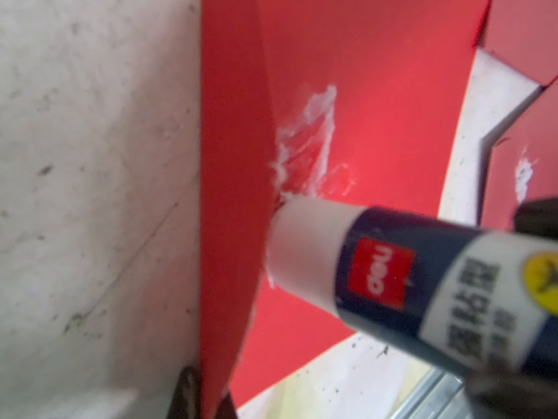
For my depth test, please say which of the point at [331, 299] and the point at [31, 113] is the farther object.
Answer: the point at [331, 299]
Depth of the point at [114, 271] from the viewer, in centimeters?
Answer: 7.3 cm
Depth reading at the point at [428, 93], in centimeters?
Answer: 12.8 cm
